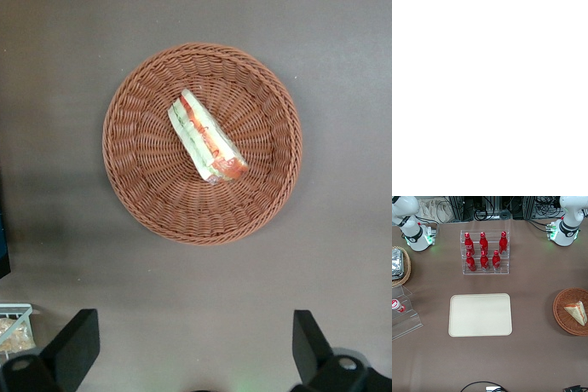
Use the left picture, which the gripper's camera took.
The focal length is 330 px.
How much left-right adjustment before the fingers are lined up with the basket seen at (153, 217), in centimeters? Just about 9.8 centimeters left.
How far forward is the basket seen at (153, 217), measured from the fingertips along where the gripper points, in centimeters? About 36.8 centimeters along the axis.
